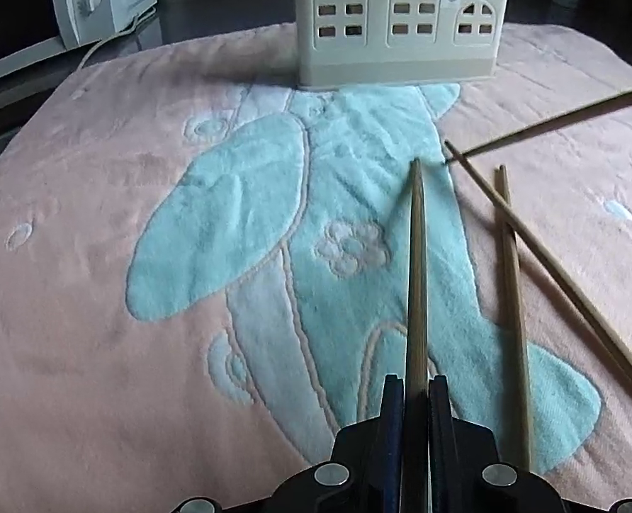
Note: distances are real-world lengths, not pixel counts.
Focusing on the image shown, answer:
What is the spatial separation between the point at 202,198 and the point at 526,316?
0.638ft

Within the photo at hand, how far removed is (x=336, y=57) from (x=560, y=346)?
11.60 inches

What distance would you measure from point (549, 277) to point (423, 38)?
252 mm

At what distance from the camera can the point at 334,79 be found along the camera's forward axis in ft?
1.19

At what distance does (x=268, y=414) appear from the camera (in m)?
0.16

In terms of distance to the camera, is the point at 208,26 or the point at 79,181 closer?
the point at 79,181

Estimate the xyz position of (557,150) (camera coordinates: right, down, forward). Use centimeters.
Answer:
(17.4, -8.2, 28.1)

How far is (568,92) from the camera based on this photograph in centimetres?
36.2

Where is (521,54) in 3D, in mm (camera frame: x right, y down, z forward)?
(233, -250, 445)

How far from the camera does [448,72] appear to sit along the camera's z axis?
368 mm

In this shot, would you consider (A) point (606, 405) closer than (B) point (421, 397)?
No

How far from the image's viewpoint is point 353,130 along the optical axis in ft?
1.01

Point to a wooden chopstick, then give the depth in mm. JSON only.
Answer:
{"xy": [416, 274], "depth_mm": 180}

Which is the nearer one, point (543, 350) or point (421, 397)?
point (421, 397)

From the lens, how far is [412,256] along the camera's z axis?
19.5cm

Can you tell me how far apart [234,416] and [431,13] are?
340mm

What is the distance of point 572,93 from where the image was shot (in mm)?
359

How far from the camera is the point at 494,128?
0.997ft
